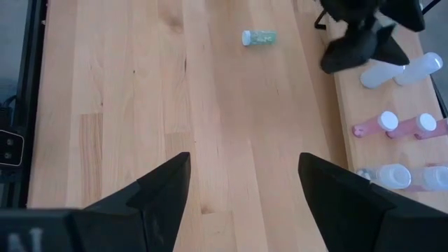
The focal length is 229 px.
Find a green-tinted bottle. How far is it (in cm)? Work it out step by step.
Location: (259, 37)
Edges: (241, 38), (276, 38)
Size in pixels = 276 − 241 = 35 px
Real size ≈ 7.1 cm
Distance = focal length × real size ÷ size in pixels = 229 × 7.1 ÷ 35 = 46.5 cm
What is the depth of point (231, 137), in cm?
38.5
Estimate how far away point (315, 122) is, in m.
0.419
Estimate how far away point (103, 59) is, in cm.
38.8
